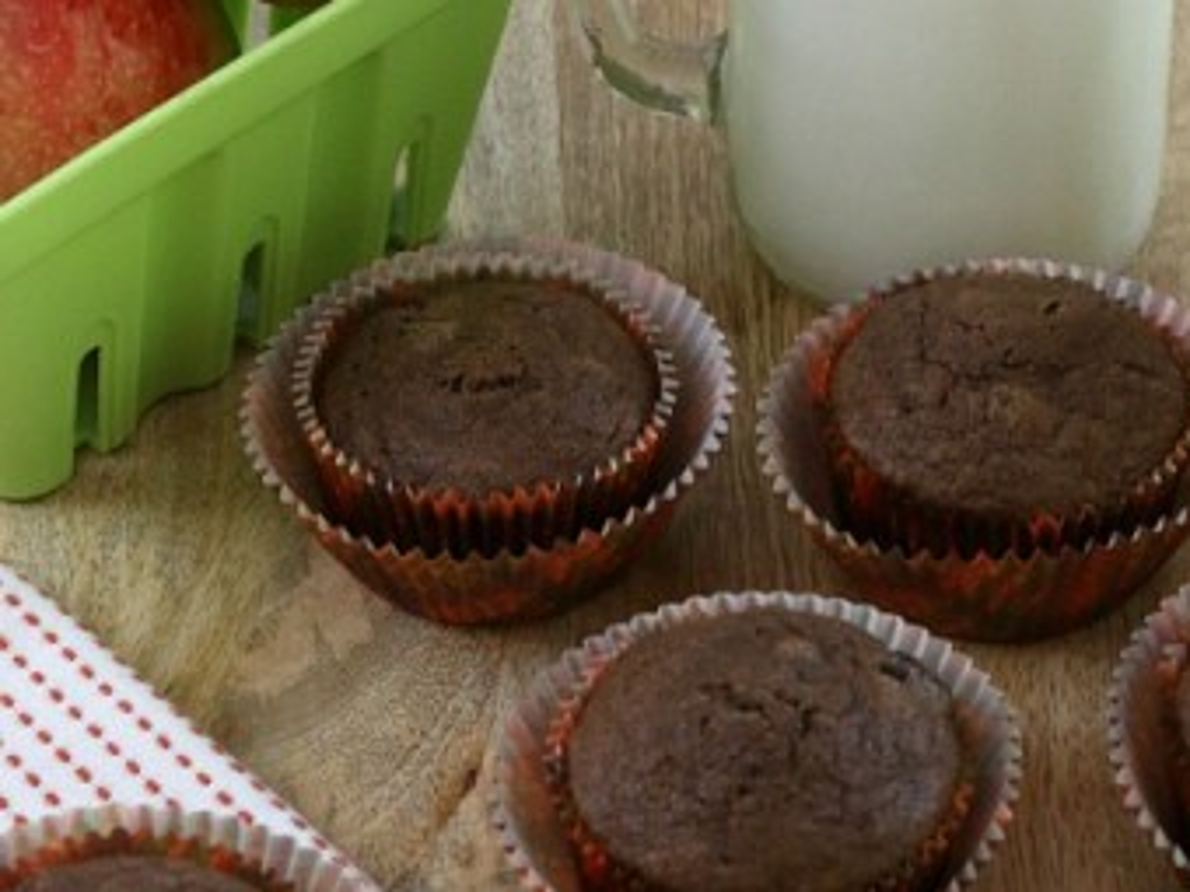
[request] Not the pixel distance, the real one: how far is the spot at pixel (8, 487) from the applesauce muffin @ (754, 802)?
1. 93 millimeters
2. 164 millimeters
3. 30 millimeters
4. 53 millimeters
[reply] 2
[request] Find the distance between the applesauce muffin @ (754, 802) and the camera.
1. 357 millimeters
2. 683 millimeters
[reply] 2
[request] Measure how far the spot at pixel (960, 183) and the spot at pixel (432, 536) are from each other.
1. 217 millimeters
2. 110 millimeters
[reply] 2
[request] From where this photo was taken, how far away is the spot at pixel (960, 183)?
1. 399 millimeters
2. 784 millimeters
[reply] 2
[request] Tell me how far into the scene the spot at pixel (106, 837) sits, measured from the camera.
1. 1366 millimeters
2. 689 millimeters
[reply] 2
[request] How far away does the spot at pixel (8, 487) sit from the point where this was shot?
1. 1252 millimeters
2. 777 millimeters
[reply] 2
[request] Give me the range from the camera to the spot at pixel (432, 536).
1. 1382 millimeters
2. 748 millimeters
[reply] 2
